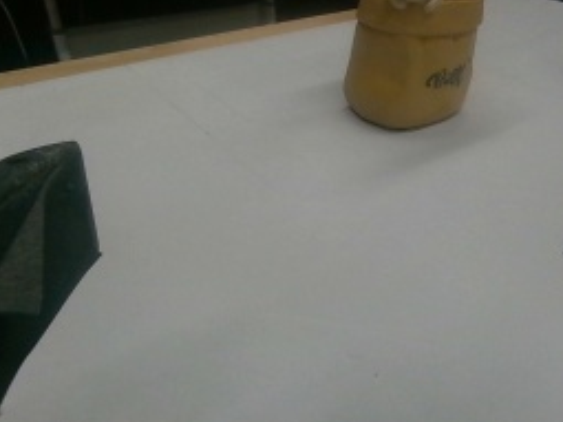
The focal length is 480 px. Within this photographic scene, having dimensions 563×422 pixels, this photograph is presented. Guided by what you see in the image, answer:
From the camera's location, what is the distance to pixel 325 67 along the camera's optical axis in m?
0.400

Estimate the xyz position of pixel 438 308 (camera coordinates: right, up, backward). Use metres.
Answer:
(0.061, -0.037, -0.183)

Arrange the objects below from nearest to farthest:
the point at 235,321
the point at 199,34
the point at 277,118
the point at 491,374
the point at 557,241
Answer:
the point at 491,374 → the point at 235,321 → the point at 557,241 → the point at 277,118 → the point at 199,34

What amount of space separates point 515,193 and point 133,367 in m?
0.199

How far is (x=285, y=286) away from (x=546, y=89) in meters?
0.286

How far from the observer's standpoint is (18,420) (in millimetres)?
153

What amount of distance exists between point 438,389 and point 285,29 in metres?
0.428

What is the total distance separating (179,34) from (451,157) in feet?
5.469

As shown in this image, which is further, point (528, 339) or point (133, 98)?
point (133, 98)

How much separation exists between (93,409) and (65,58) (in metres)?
1.620

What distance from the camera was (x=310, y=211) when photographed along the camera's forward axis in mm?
235

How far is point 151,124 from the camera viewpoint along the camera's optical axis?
0.315m

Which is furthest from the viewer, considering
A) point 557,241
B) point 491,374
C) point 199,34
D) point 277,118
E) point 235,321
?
point 199,34

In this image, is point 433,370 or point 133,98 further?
point 133,98

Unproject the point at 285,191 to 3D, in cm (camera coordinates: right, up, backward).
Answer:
(0.3, 1.0, -24.9)

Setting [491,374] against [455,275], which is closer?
[491,374]

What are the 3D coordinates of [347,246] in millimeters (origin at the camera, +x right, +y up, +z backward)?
(30, -16, -213)

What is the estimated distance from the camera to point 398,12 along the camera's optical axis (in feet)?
0.860

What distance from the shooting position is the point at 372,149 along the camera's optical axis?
28.4 cm

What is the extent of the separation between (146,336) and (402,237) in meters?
0.116

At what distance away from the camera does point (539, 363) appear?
16.2cm

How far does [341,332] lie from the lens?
0.176 meters

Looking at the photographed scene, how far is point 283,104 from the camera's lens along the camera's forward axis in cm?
33.7
